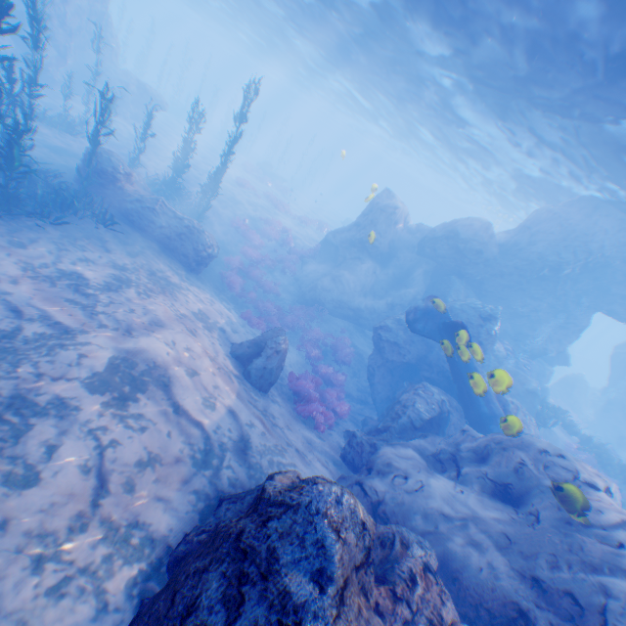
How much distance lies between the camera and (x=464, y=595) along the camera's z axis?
592 cm

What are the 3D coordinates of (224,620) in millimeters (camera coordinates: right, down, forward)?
(-735, 2553, 2598)

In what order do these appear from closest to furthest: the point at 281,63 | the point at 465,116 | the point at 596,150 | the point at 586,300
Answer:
1. the point at 596,150
2. the point at 465,116
3. the point at 586,300
4. the point at 281,63

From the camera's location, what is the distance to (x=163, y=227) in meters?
14.0

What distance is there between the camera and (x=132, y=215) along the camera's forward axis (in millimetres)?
13586

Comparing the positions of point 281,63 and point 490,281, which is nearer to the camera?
point 490,281

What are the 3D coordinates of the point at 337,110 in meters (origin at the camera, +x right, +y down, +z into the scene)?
(3.85, -31.35, 48.34)

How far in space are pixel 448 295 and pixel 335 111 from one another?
45411mm

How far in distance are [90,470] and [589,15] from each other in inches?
589

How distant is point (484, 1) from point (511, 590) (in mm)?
15487

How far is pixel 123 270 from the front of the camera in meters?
10.4

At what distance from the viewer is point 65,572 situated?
3.78 metres

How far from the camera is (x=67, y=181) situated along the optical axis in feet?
43.1

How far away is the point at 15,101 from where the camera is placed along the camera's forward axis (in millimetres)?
10422

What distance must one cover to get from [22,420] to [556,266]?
24.4 metres

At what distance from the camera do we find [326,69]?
30.3m

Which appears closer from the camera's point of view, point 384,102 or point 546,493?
point 546,493

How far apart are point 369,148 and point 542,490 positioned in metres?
75.2

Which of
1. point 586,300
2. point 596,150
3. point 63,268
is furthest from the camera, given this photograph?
point 586,300

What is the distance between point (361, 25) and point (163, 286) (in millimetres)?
17537

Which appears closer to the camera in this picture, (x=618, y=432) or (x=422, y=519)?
(x=422, y=519)

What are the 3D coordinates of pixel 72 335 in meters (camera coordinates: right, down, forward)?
(-5.22, 0.48, 6.81)

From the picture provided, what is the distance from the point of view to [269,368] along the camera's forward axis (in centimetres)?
1081
